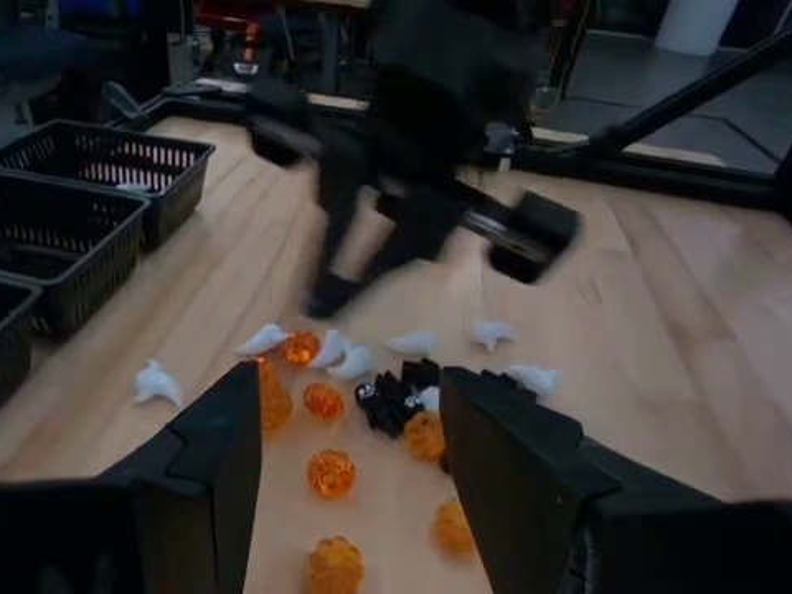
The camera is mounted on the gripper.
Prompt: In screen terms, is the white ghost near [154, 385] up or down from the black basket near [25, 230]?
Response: Down

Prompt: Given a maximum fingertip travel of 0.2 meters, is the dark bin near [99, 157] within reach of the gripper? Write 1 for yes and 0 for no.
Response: 0

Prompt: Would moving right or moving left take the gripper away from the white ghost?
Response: Right

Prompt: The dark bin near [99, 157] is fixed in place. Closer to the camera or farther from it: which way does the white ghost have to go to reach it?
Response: Farther

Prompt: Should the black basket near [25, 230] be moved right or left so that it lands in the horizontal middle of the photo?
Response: Right

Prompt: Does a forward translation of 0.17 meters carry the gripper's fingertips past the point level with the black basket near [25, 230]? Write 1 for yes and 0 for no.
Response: 0

